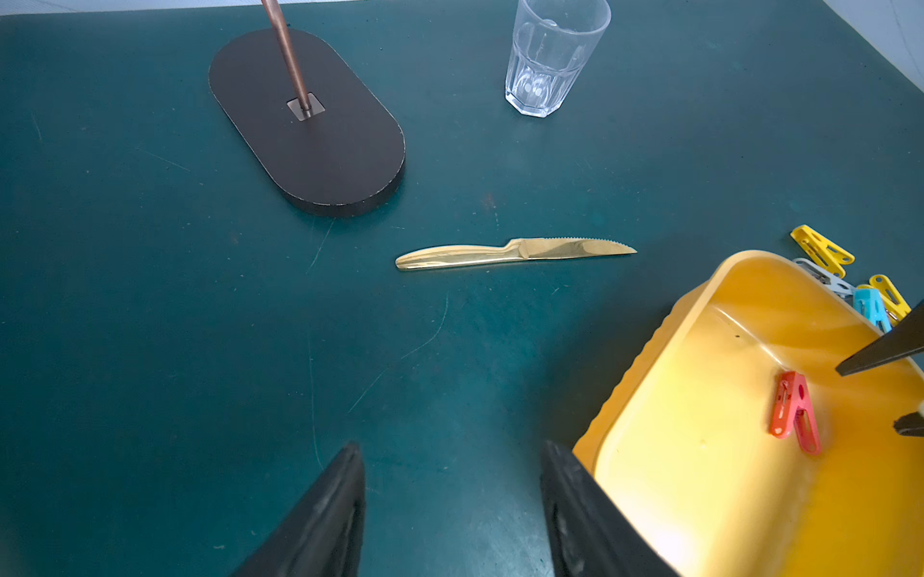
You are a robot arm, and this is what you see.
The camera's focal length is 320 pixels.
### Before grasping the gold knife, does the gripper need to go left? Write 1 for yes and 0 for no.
0

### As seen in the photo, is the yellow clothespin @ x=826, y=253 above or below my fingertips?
above

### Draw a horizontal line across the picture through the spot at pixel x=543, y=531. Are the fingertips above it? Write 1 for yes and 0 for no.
1

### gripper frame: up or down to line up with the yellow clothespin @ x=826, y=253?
down

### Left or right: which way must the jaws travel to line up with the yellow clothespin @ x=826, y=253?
right

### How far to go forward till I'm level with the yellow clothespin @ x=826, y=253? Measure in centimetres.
22.6 centimeters

